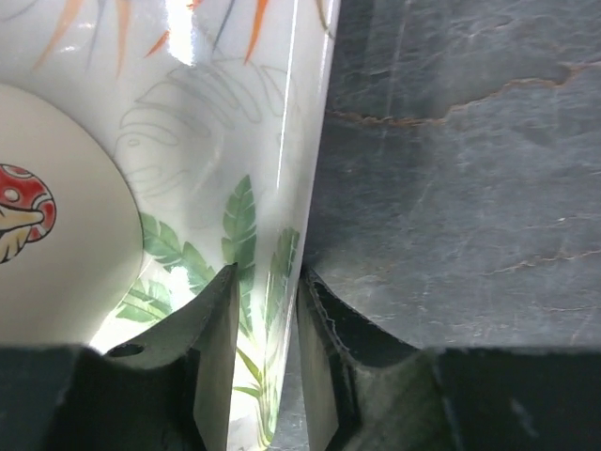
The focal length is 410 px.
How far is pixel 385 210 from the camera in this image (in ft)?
0.451

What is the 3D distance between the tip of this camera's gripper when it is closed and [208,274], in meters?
0.024

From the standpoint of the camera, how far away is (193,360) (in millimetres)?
64

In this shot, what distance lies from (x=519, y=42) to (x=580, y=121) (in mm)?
29

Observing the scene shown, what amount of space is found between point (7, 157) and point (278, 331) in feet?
0.375

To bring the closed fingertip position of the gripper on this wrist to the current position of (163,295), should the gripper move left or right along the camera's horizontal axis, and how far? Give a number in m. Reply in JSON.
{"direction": "left", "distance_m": 0.043}

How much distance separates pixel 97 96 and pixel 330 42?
0.075m

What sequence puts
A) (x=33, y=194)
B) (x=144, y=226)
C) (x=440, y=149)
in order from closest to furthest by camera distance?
(x=33, y=194), (x=440, y=149), (x=144, y=226)

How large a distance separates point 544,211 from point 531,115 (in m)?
0.032

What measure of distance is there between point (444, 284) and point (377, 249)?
27 mm

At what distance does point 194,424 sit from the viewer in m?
0.058

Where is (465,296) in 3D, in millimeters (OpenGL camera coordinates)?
(59, -25, -150)

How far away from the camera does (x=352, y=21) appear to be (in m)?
0.111

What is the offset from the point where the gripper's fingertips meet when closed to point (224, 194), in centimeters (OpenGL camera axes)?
(-1.3, 2.8, 1.0)

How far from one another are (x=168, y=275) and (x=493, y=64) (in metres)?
0.130

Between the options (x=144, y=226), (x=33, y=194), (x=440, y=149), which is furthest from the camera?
(x=144, y=226)

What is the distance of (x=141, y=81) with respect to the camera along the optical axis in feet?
0.398

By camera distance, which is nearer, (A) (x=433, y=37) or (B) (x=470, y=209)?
(A) (x=433, y=37)

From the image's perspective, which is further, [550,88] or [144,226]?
[144,226]

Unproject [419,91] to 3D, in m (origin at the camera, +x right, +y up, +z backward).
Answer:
(0.033, 0.038, -0.118)

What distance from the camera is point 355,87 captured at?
120mm

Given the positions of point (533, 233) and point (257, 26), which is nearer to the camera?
point (257, 26)

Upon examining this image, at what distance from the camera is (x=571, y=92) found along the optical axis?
0.113 m

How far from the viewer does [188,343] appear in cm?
7.5

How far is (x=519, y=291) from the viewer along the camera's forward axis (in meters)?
0.146

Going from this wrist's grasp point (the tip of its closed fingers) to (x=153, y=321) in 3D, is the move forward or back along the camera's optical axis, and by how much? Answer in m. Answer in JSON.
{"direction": "forward", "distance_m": 0.022}

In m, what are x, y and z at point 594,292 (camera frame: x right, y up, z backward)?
(0.098, -0.022, -0.142)
